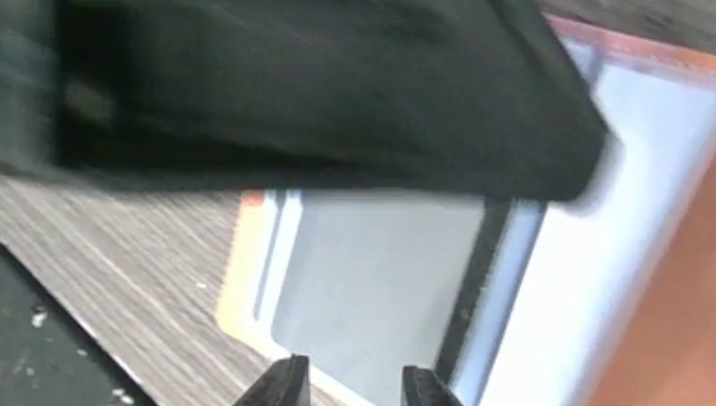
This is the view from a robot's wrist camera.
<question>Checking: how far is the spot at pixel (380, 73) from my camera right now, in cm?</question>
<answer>10.7</answer>
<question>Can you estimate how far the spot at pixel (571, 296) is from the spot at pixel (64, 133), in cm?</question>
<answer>10.8</answer>
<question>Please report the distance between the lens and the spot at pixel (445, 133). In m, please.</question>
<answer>0.112</answer>
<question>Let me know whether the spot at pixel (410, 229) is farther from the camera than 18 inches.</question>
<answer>No.</answer>
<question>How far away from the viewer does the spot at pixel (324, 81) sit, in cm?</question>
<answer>10.6</answer>
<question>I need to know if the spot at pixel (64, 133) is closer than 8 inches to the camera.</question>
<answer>Yes.</answer>
